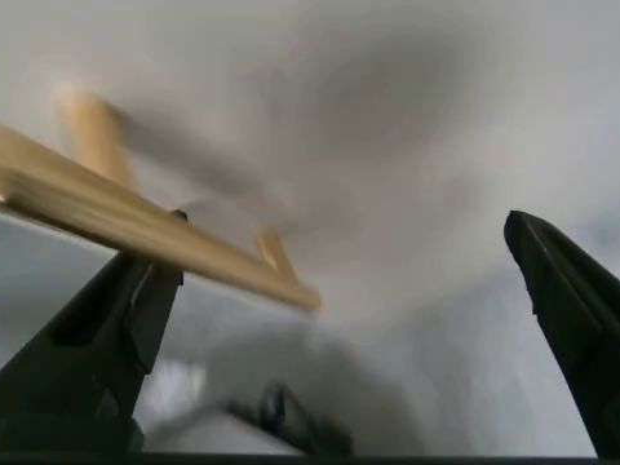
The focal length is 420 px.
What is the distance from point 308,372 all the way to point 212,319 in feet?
0.73

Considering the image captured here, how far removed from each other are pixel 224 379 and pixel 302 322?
185 millimetres

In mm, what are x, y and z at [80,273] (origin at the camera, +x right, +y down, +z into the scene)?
(-449, 80, 832)

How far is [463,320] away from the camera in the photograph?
0.68 metres

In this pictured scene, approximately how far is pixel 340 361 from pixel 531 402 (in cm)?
29.8

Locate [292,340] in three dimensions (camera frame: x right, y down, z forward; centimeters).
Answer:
(-3.1, 19.5, 76.3)

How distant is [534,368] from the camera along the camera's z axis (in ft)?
2.05

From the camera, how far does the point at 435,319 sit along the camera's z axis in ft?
2.28

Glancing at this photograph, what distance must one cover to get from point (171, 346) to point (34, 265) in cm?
28.7

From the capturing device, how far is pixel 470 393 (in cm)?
64.4

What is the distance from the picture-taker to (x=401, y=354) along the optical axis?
0.70 meters

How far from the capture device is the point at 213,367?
0.80 meters

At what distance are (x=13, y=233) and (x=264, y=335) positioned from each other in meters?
0.46

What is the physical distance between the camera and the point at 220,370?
794 millimetres

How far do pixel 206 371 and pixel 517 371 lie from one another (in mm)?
542

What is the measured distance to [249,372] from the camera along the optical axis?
2.532 feet

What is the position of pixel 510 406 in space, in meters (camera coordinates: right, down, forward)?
(0.301, 0.260, 0.622)

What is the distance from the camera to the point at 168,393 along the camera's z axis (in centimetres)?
81.7
